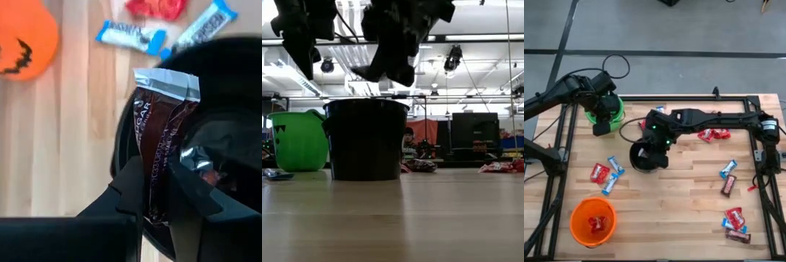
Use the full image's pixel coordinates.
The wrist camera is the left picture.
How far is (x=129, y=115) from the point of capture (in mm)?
171

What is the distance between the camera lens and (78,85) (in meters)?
0.331

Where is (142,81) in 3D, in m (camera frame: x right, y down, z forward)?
(0.004, -0.020, 0.093)

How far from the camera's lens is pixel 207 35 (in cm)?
26.3

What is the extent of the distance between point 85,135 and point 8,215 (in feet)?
0.537

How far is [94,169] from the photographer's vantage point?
300mm

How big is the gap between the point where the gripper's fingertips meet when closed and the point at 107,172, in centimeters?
19.1

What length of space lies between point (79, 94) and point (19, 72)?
8.4 cm

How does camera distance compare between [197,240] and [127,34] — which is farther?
[127,34]

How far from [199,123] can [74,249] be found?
238 mm

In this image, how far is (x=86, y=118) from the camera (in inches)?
12.48

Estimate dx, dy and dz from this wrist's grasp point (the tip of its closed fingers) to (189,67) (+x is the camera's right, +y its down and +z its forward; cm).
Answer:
(3.0, -6.5, 6.6)

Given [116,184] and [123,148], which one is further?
[123,148]

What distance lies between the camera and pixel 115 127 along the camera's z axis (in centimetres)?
29.8

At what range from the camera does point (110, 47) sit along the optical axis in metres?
0.321

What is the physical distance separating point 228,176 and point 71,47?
0.896ft

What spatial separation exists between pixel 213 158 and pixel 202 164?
0.60 inches

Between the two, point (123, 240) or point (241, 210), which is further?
point (241, 210)

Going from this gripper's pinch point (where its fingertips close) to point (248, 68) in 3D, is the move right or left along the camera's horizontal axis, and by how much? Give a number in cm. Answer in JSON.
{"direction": "right", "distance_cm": 7.4}

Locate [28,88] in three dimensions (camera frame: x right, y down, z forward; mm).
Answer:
(-157, -65, 365)

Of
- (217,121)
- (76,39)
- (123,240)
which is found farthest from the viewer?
(76,39)

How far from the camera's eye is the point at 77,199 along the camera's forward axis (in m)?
0.301

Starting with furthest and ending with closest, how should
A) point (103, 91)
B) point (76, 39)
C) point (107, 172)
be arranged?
point (76, 39)
point (103, 91)
point (107, 172)

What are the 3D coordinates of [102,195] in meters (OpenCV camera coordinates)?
(-0.008, 0.019, 0.069)

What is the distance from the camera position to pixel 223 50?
0.159m

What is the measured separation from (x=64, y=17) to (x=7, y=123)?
0.186 m

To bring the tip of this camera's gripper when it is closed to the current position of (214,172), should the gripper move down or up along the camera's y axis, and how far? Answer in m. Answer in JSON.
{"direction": "down", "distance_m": 0.023}
